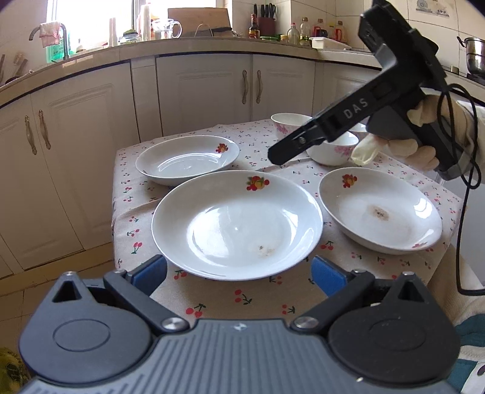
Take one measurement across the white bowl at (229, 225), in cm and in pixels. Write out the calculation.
Physical span ~ 17.1 cm
Edges: (151, 225), (322, 225)
Span in the image = 322 - 151 = 171 px
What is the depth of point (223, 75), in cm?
76.7
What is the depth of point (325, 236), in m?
0.247
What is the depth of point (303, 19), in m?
0.968
